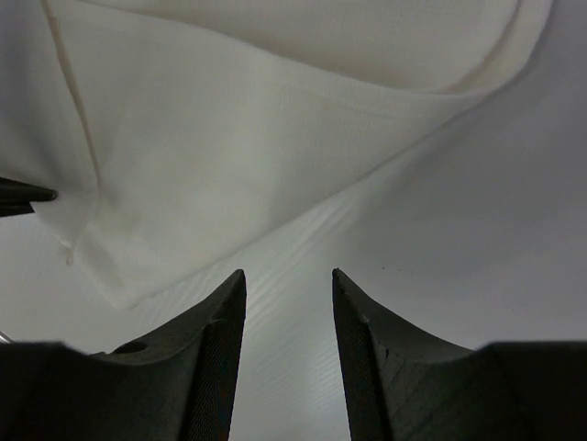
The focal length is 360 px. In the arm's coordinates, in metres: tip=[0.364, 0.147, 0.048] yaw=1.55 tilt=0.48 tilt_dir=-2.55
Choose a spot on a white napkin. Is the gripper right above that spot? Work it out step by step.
White napkin: at (188, 126)
Spot straight below the gripper: (309, 229)
Error right in the picture ≈ -0.060 m
Error up in the picture ≈ 0.048 m
Picture right, in the arm's axes = (cos(yaw), sin(yaw)) = (cos(1.55), sin(1.55)) = (0.021, 1.000)
Picture up, in the arm's axes = (-sin(yaw), cos(yaw)) = (-1.000, 0.021)
Move = error right * picture right + error up * picture up = -0.060 * (0.021, 1.000) + 0.048 * (-1.000, 0.021) = (-0.049, -0.059) m
New position = tip + move = (0.364, 0.147) + (-0.049, -0.059) = (0.315, 0.088) m
Distance to move = sqrt((-0.049)^2 + (-0.059)^2) = 0.077 m
Lined up (within 0.02 m)? 0.077 >= 0.02, so no
